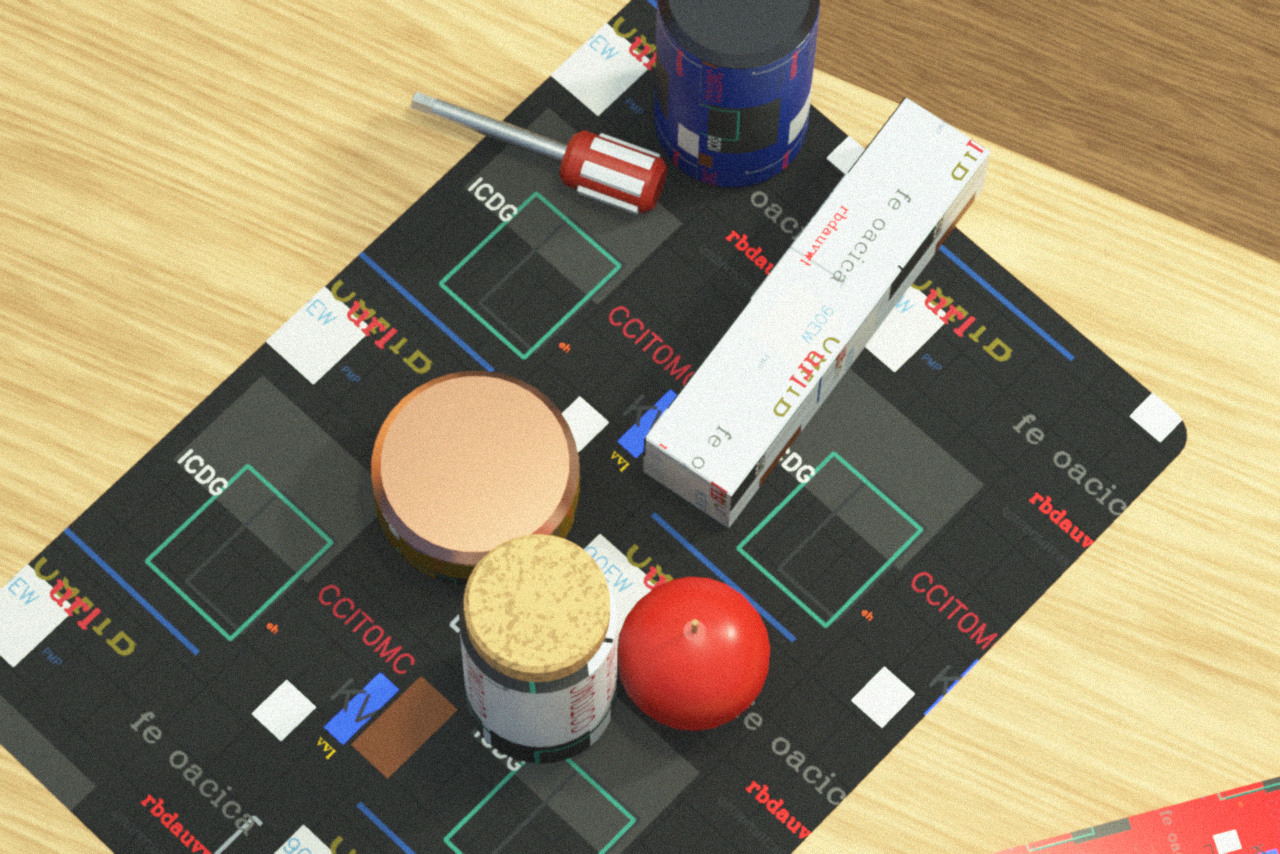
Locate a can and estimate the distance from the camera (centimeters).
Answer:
(472, 471), 173.4 centimeters

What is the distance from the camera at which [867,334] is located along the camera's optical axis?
1.782 m

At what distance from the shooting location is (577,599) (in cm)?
162.7

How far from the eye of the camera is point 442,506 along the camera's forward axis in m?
1.728

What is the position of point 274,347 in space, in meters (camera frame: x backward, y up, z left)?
(-1.792, 0.033, 0.154)

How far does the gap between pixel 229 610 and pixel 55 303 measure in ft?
0.518

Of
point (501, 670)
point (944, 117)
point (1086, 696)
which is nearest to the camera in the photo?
point (501, 670)

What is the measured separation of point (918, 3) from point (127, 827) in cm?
117.8

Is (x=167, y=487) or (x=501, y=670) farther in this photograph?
(x=167, y=487)

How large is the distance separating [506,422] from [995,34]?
105.9 cm

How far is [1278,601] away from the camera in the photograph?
5.752 feet

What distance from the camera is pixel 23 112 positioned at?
6.010 feet

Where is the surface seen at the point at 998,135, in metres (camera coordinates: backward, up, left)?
(-2.705, 0.185, -0.228)

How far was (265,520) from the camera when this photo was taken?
5.784 ft

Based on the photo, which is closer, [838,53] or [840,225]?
[840,225]

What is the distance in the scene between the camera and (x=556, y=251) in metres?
1.809

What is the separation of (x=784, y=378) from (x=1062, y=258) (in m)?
0.146

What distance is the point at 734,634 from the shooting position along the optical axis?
1689 millimetres
